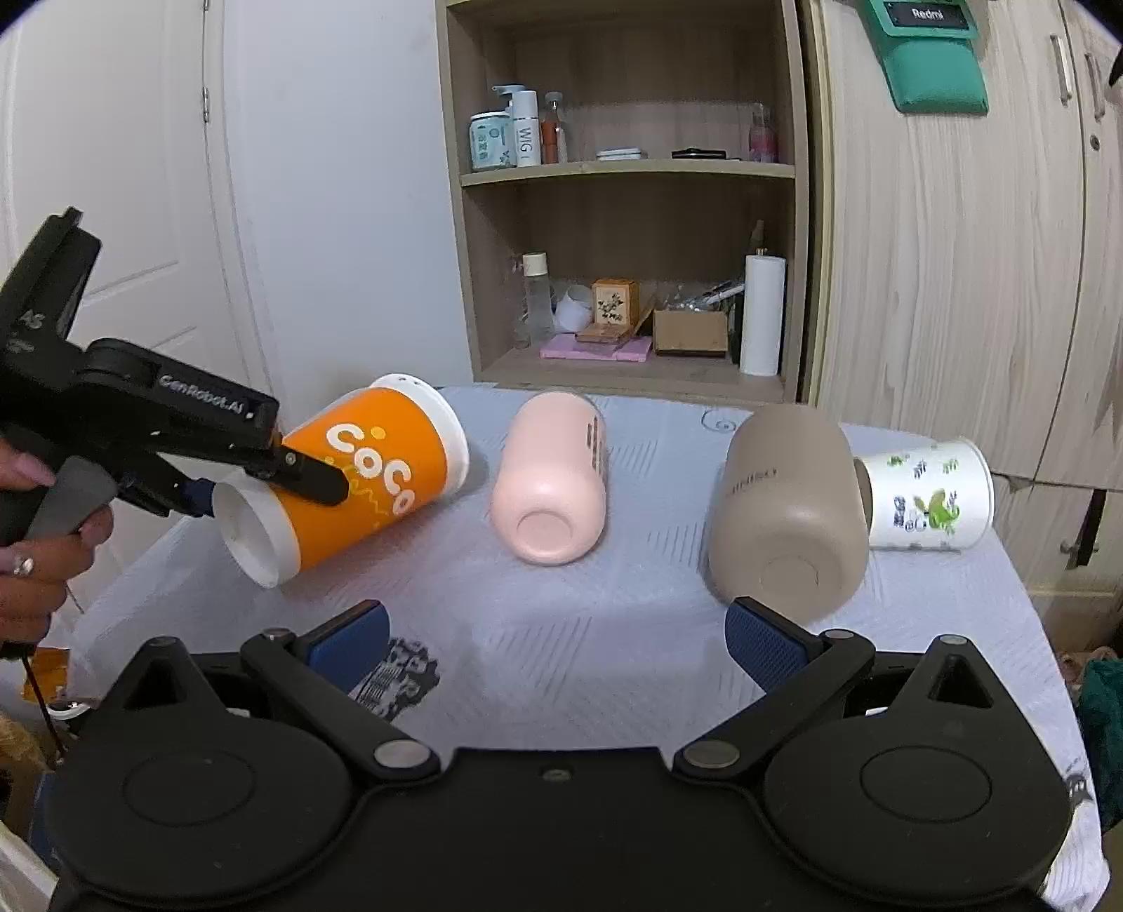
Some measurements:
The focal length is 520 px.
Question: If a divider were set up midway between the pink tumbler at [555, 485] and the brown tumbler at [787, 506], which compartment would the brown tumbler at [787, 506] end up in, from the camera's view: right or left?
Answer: right

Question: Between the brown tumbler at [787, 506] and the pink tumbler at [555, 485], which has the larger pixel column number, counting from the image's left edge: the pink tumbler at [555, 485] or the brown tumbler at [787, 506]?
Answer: the brown tumbler

